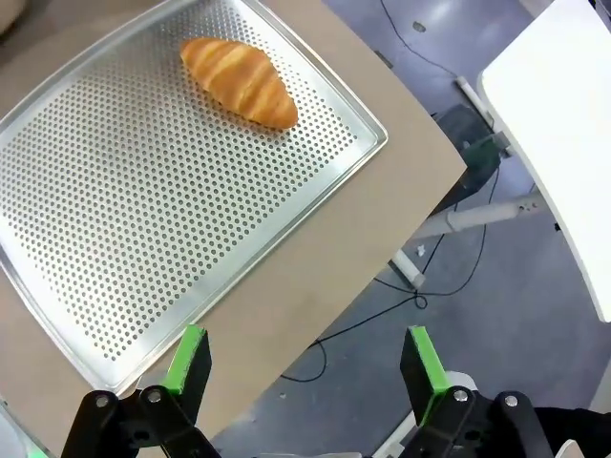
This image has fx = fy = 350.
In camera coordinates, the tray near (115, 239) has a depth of 29 centimetres.
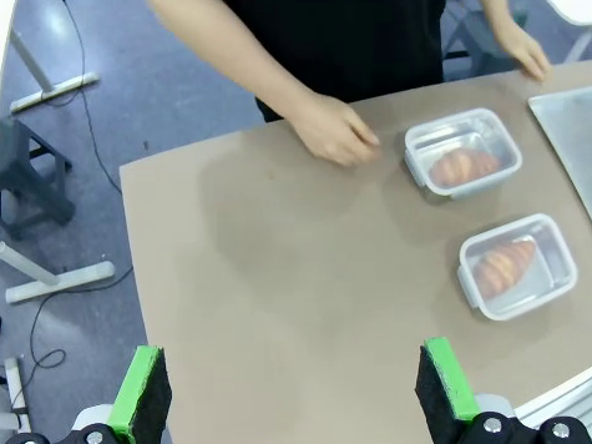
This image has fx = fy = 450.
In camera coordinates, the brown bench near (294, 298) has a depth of 68 centimetres.
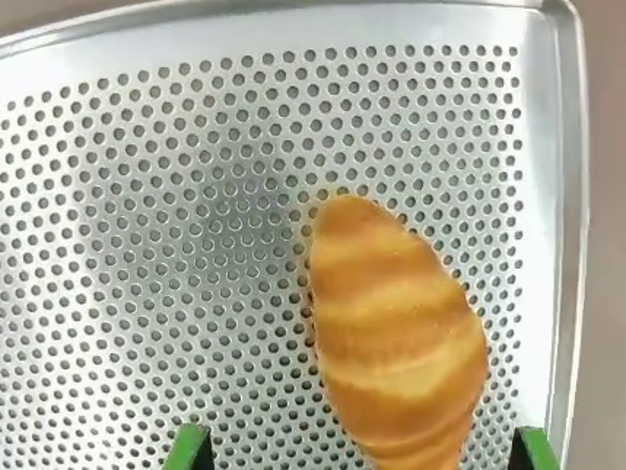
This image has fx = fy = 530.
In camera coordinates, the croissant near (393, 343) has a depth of 18 centimetres.
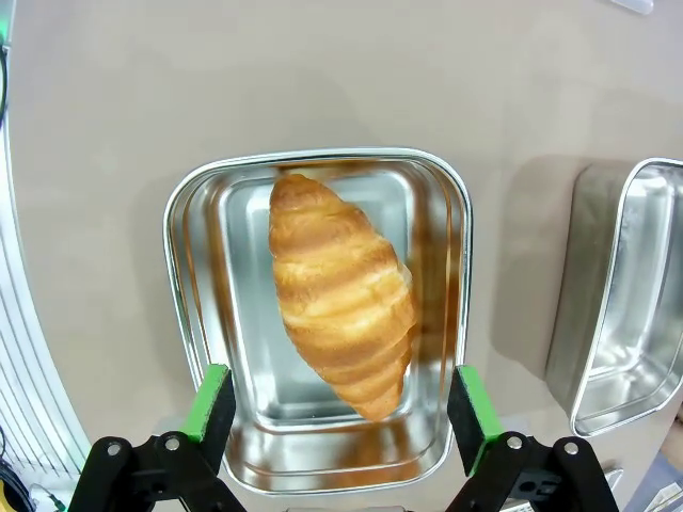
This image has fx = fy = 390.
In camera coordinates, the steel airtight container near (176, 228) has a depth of 15 centimetres.
